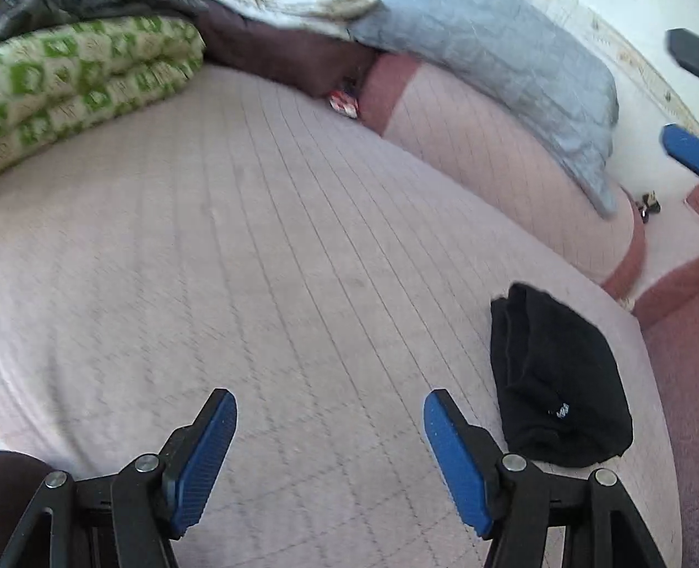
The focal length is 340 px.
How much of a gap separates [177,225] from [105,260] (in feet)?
0.230

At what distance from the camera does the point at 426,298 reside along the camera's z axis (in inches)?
12.73

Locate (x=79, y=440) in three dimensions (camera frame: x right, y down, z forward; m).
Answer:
(-0.144, 0.082, 0.123)

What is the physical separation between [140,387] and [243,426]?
0.065 metres

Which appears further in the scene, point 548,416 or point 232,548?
point 548,416

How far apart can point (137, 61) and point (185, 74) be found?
4.37 inches

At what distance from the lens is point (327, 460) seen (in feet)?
0.596

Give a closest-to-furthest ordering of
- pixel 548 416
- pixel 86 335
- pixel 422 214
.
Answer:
pixel 86 335 → pixel 548 416 → pixel 422 214

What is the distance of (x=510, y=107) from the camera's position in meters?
0.558

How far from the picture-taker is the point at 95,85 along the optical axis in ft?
0.867

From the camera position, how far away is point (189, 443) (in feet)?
0.242

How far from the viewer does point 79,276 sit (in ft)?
0.591

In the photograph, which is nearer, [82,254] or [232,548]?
[232,548]

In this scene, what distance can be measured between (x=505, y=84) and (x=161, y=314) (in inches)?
26.52

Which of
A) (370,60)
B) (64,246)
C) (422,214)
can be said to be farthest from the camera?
(370,60)

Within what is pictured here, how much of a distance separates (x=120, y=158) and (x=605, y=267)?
2.991ft

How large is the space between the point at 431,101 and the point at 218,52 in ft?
1.395

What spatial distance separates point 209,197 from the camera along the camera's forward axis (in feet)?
0.955

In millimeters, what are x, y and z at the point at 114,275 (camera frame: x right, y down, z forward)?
(-163, -8, 195)

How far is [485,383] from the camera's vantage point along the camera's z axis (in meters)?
0.281

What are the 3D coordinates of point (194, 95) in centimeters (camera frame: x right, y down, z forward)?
(-24.1, -30.8, 44.1)

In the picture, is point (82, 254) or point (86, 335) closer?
point (86, 335)

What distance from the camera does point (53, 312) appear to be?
0.511 ft
